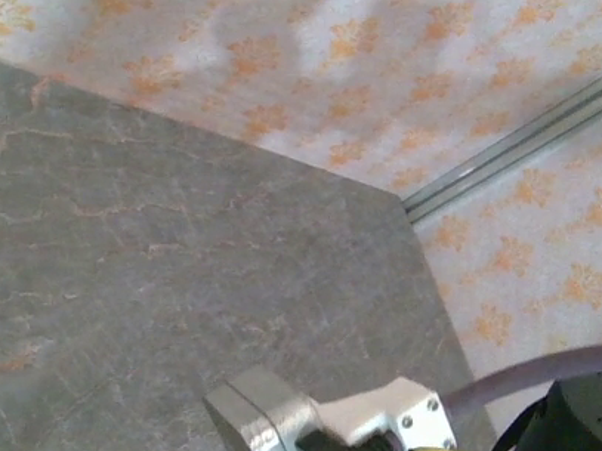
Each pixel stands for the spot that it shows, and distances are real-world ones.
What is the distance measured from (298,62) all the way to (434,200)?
376 millimetres

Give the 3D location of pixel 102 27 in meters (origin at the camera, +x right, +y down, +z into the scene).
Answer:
(-0.158, -0.158, 0.459)

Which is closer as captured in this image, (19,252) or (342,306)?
(19,252)

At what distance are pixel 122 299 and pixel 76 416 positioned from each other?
0.317ft

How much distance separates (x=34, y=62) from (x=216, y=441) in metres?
0.335

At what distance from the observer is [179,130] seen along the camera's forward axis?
0.570 m

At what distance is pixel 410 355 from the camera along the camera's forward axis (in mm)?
675

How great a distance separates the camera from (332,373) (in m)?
0.554

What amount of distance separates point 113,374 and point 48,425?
59 millimetres

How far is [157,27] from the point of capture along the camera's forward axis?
47.7 cm

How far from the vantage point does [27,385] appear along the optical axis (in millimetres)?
329

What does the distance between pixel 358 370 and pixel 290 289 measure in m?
0.108

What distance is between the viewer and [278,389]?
0.568ft

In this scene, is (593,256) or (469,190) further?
(469,190)

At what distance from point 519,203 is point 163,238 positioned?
52.7 centimetres

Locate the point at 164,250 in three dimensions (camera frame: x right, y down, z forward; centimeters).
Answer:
(-11.3, 2.1, 47.2)

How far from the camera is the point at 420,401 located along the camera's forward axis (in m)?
0.161

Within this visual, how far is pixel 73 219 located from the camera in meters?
0.418

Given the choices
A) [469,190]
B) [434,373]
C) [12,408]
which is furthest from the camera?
[469,190]

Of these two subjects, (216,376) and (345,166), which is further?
(345,166)

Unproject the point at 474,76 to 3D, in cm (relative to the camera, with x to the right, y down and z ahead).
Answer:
(18.7, -16.2, 67.5)

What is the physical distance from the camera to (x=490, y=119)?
0.765 metres

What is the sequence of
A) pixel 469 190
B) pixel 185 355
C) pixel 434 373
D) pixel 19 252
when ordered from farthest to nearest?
1. pixel 469 190
2. pixel 434 373
3. pixel 185 355
4. pixel 19 252
